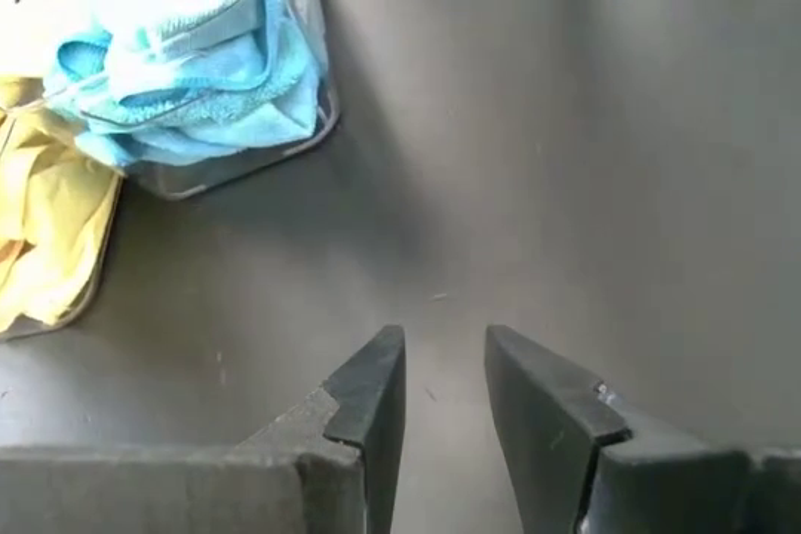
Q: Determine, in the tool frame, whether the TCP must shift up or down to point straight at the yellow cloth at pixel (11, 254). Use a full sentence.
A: For pointing at the yellow cloth at pixel (11, 254), the required vertical shift in the end effector's frame is down.
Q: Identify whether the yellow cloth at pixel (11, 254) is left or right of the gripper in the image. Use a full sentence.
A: The lateral correction needed for the yellow cloth at pixel (11, 254) is to the left.
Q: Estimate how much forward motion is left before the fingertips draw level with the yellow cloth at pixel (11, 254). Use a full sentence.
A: The approach depth from the fingertips to the yellow cloth at pixel (11, 254) is about 0.196 metres.
